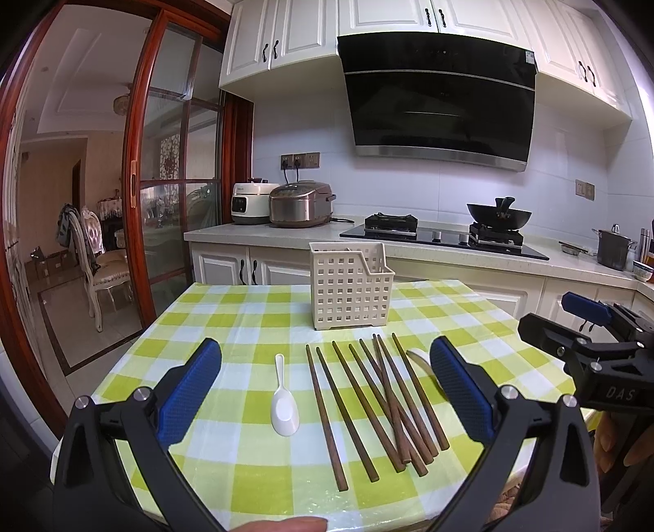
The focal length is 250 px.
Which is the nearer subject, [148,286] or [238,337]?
[238,337]

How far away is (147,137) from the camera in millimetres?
879

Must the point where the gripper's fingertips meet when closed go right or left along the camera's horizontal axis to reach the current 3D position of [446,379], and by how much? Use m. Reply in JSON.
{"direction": "right", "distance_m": 0.052}

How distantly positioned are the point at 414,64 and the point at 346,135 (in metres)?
0.588

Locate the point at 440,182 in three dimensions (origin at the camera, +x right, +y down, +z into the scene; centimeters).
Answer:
(59.7, -45.1, 116.4)

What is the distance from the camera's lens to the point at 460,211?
3.824 feet

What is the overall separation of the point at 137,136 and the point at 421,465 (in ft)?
4.557

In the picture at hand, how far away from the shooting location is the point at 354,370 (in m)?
0.343

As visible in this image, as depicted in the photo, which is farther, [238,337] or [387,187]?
[387,187]

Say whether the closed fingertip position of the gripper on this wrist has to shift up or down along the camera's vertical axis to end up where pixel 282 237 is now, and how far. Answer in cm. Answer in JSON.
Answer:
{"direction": "up", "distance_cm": 14.8}

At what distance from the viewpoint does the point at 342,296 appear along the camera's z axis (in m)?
0.438

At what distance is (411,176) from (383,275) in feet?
3.243

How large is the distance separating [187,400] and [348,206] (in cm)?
137.6

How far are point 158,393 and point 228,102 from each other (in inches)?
69.62

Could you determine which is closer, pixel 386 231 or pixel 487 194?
pixel 386 231

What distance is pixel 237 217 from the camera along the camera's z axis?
4.138 feet

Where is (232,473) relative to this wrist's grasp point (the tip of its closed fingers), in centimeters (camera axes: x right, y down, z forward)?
(-9.0, 16.2, 4.2)

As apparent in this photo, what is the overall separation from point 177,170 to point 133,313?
161.1 centimetres

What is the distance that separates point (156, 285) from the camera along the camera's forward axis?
1098 mm

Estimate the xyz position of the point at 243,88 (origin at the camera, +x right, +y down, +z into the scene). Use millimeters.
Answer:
(-486, -1061, 1145)

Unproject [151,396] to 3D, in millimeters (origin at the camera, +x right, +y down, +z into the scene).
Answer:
(-59, 43, 62)

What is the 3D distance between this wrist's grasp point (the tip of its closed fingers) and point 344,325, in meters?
0.335

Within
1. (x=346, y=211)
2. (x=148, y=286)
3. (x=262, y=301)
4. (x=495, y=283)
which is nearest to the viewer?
(x=262, y=301)

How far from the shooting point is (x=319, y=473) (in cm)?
18.3

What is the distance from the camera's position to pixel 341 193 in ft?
4.513

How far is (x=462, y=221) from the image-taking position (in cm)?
117.6

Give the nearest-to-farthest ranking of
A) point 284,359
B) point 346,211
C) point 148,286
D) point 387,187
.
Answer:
point 284,359 → point 148,286 → point 387,187 → point 346,211
